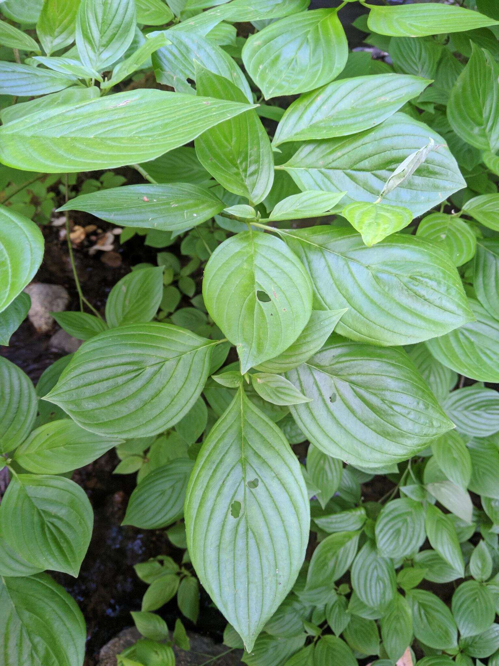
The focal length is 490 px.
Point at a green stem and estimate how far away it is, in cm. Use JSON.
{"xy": [72, 259], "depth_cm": 37.8}
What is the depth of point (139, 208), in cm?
22.8
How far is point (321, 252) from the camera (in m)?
0.235
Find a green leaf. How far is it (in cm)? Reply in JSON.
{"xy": [247, 518], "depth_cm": 22.3}
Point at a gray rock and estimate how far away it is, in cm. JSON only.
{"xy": [45, 303], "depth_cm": 53.2}
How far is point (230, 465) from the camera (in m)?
0.227
